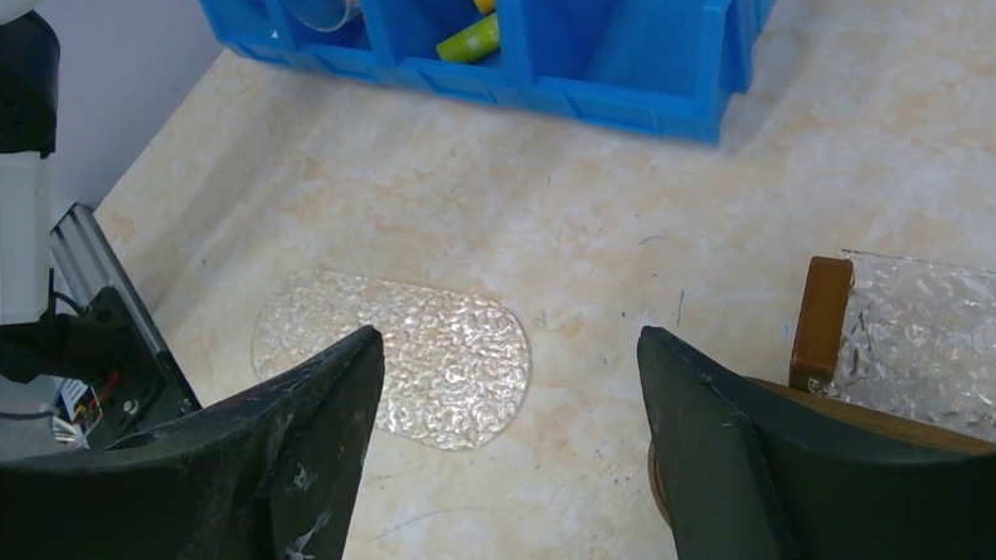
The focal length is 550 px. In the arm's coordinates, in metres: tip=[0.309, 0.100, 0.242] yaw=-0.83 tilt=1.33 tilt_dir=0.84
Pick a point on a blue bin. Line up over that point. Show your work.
Blue bin: pixel (628, 28)
Spot straight below the gripper: (659, 439)
Gap right in the image ≈ 0.013 m, after correcting for the viewing angle (in raw pixels, the point is left of the landing spot)
Gap up in the image ≈ 0.333 m
Image right, in the arm's axes = (cos(yaw), sin(yaw)) = (cos(-0.83), sin(-0.83)) = (0.675, -0.738)
Image up, in the arm's axes = (-sin(yaw), cos(yaw)) = (0.738, 0.675)
Move = gap right × image right + gap up × image up = 0.013 × (0.675, -0.738) + 0.333 × (0.738, 0.675) = (0.255, 0.215) m
Target = tip + move = (0.309, 0.100) + (0.255, 0.215) = (0.564, 0.315) m
Length of the move = √(0.255² + 0.215²) = 0.334 m
Lined up to begin with (within 0.02 m)? 0.334 ≥ 0.02, so no
